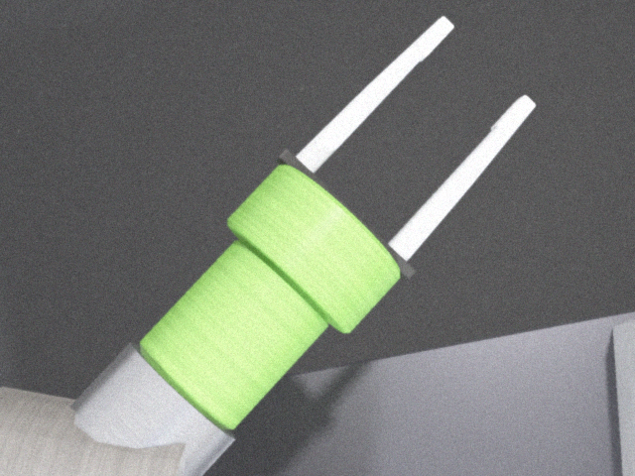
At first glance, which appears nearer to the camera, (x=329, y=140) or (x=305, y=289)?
(x=305, y=289)

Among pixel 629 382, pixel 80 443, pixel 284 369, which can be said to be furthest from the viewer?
pixel 629 382

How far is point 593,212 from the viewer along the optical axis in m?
1.481

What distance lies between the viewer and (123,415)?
488 millimetres

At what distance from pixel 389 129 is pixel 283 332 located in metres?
1.034

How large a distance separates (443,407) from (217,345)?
0.303 meters

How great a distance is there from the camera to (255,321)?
1.632 feet

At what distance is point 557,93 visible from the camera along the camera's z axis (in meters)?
1.509

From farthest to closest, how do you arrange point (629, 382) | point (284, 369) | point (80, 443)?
1. point (629, 382)
2. point (284, 369)
3. point (80, 443)

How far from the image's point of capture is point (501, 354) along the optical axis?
76.3cm

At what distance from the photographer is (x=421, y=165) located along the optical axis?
1502mm

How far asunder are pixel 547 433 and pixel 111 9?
1.035 metres

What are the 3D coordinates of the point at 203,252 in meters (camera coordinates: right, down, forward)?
(-0.157, 0.020, 1.496)

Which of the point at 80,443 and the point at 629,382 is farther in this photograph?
the point at 629,382

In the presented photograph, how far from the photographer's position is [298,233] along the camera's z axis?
1.619 ft

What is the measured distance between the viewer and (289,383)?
766 millimetres

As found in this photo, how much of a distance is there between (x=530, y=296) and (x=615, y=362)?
0.714 meters

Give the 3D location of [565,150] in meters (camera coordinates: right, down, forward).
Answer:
(0.342, -0.121, 1.496)

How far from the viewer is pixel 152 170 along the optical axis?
1.517 m

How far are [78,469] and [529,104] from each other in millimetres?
278

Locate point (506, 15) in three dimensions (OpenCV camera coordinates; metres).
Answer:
(0.267, -0.315, 1.530)

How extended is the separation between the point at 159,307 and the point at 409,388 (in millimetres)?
777
